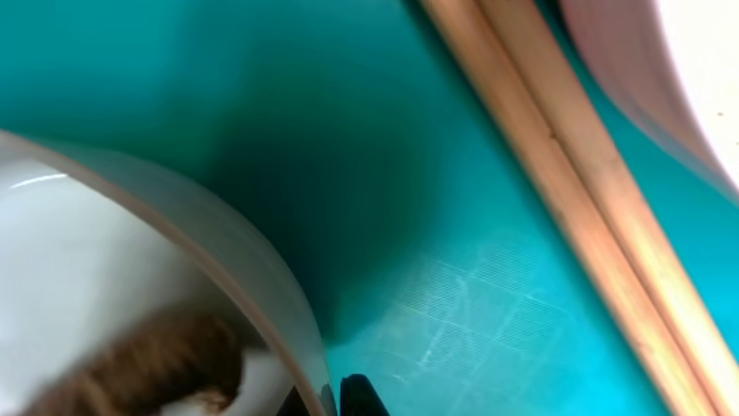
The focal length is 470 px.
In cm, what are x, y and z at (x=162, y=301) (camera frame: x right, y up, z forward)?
(-4.6, -2.1, 10.2)

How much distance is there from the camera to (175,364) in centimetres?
9.7

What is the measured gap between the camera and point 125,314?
0.102m

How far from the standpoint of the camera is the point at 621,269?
0.093m

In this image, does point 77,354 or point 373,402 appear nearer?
point 373,402

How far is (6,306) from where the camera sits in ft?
0.324

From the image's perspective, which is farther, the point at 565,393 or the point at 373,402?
the point at 565,393

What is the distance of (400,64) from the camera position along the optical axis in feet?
0.309

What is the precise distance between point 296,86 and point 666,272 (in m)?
0.079

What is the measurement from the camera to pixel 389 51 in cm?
9.3

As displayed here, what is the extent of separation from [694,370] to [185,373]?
10.3 cm

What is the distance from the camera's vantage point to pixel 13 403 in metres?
0.103

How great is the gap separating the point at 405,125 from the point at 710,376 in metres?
0.077

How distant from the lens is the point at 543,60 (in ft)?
0.284

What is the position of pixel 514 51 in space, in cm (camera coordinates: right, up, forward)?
(2.5, 2.7, 8.6)

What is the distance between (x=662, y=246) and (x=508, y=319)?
35 mm

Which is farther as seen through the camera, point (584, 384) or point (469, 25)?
point (584, 384)

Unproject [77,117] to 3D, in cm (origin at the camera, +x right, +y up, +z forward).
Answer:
(-6.1, 1.9, 9.5)

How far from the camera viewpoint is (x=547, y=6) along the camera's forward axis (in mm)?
91

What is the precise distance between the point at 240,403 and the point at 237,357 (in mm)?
13
